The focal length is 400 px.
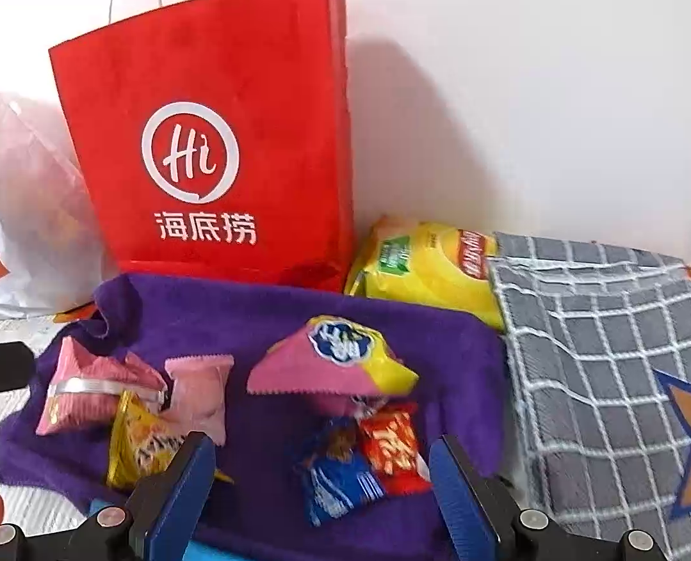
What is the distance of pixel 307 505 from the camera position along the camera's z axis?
20.7 centimetres

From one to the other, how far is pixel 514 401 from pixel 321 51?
27.8 cm

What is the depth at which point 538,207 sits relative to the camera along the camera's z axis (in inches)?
15.22

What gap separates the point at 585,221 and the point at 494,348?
0.225 metres

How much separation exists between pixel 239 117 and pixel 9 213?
0.240 metres

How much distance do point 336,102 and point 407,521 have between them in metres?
0.262

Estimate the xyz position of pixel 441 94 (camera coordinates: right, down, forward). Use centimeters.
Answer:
(9.1, -17.7, 33.6)

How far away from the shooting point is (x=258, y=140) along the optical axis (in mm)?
255

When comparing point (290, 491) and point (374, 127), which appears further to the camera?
point (374, 127)

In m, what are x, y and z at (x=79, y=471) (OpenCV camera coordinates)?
(-0.184, 0.126, 0.202)

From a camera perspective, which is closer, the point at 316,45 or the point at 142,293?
the point at 316,45

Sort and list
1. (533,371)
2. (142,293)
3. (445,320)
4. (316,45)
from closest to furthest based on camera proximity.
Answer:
(316,45) → (533,371) → (445,320) → (142,293)

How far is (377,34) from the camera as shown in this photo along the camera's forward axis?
30.9 centimetres

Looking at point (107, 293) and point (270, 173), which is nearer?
point (270, 173)

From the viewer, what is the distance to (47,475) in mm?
182

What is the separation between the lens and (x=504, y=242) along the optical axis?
34.5cm

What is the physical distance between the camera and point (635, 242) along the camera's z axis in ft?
1.265

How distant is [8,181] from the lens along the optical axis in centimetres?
25.8

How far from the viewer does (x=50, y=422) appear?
209 millimetres

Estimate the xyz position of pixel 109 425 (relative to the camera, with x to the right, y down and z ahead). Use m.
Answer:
(-0.173, 0.101, 0.236)

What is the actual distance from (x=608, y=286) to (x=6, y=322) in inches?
25.86

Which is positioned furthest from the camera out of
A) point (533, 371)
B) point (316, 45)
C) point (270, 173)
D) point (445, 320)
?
point (445, 320)

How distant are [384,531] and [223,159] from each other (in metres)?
0.270
